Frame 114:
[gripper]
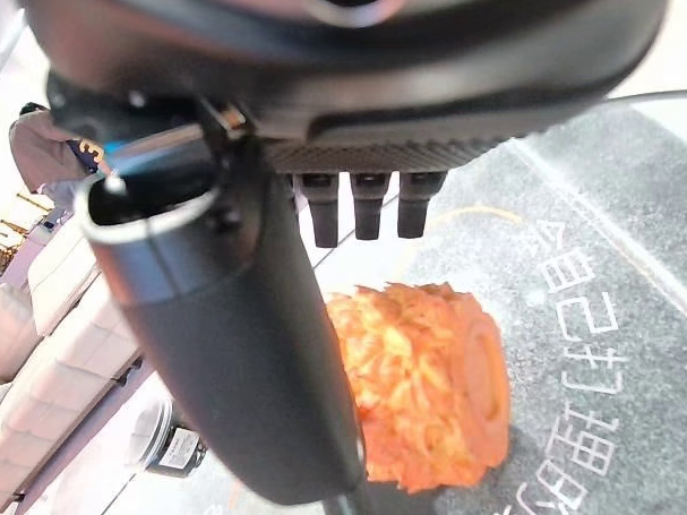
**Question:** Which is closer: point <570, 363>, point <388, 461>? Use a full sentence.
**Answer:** For point <570, 363> versus point <388, 461>, closer to the camera is point <388, 461>.

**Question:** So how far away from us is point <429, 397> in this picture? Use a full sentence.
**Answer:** In camera coordinates, point <429, 397> has a depth of 11.7 centimetres.

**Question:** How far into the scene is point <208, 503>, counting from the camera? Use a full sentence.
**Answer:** Relative to the camera, point <208, 503> sits at a depth of 27.9 centimetres.

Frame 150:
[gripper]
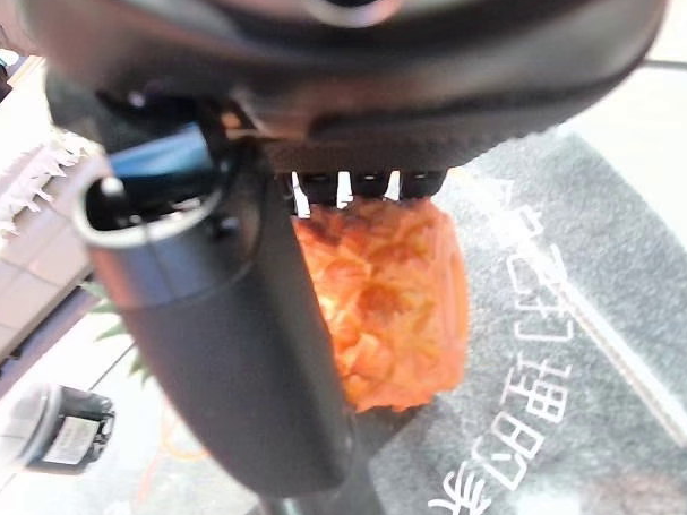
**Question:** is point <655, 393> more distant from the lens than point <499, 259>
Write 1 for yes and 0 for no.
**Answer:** 0

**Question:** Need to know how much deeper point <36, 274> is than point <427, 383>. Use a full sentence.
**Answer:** Relative to the camera, point <36, 274> is deeper than point <427, 383> by 88.0 centimetres.

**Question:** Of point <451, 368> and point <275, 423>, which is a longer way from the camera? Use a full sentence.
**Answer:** Of point <451, 368> and point <275, 423>, the one farther from the camera is point <451, 368>.

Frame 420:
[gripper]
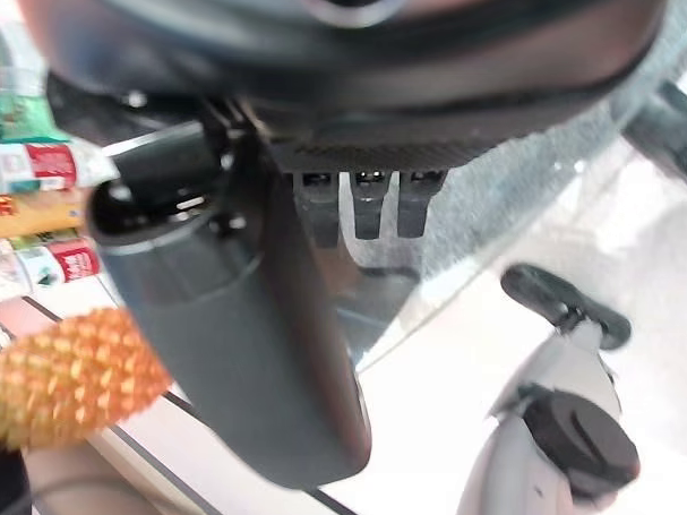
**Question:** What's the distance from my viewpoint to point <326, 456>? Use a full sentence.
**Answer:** The camera is separated from point <326, 456> by 8.2 centimetres.

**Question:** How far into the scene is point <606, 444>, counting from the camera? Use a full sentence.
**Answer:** Measured from the camera, point <606, 444> is 25.8 centimetres away.

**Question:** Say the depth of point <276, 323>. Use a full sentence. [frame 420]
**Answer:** The scene depth at point <276, 323> is 6.0 centimetres.

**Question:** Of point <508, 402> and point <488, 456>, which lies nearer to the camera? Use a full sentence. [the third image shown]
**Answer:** Between point <488, 456> and point <508, 402>, the nearer to the camera turns out to be point <488, 456>.

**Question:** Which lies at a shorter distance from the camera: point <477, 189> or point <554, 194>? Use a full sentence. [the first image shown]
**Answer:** Between point <554, 194> and point <477, 189>, the nearer to the camera turns out to be point <554, 194>.

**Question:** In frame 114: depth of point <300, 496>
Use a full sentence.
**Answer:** The depth of point <300, 496> is 7.2 centimetres.

